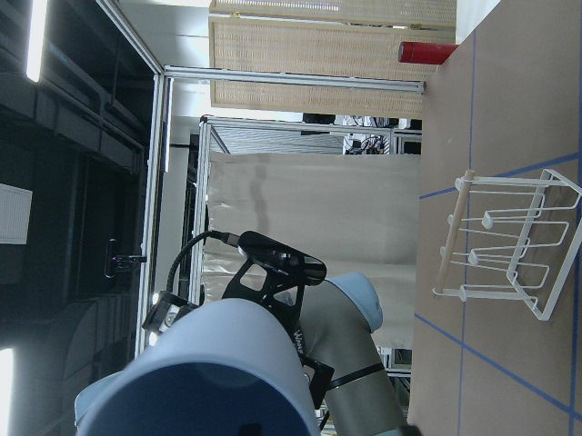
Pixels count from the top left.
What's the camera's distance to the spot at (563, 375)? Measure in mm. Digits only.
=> 668
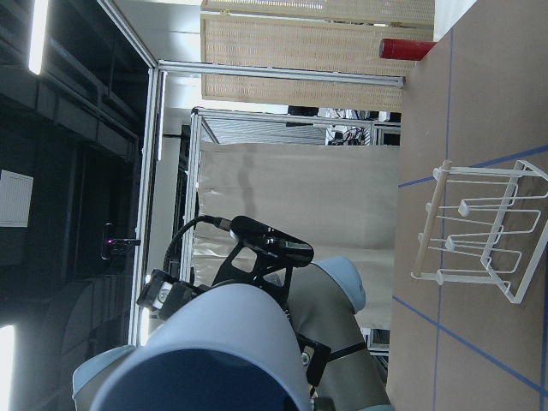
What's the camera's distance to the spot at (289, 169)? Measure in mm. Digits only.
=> 2036
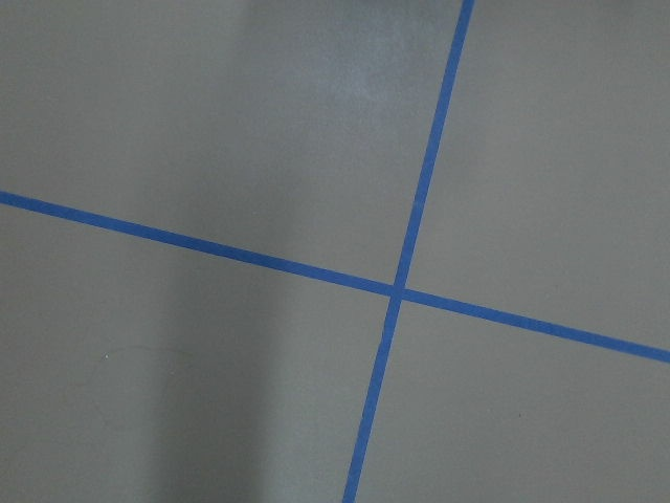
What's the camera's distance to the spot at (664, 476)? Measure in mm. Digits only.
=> 416
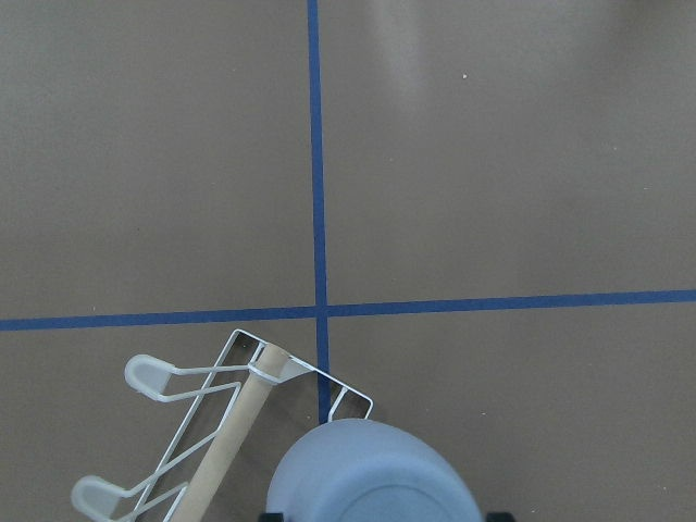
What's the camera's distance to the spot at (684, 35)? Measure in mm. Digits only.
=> 459
